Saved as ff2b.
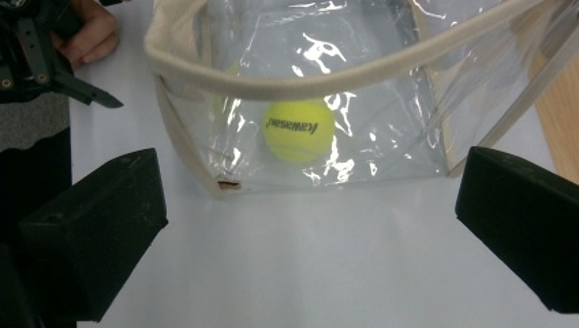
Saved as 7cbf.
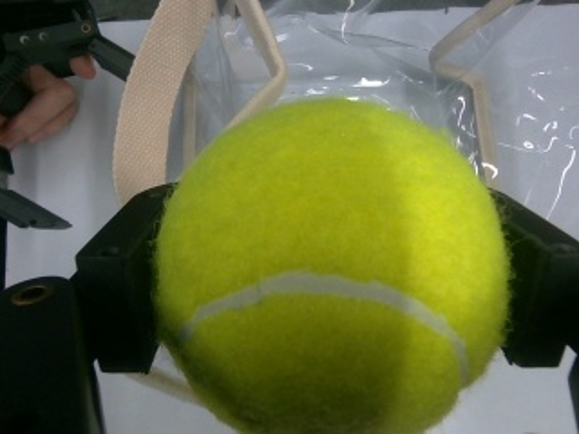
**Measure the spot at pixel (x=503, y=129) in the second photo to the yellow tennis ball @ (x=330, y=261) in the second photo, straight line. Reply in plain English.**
Looks like 0.326 m.

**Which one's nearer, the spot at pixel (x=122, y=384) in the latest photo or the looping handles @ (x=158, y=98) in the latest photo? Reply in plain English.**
The looping handles @ (x=158, y=98) in the latest photo.

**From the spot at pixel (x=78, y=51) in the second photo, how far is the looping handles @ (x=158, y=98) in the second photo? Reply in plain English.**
The distance is about 0.090 m.

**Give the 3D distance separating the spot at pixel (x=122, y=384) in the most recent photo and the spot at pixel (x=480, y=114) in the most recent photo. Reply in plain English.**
About 0.356 m, straight-line.

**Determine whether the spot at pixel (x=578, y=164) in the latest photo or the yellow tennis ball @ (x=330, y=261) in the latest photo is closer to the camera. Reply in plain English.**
The yellow tennis ball @ (x=330, y=261) in the latest photo, by the look of it.

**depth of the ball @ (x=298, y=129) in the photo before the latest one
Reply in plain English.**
0.247 m or so.

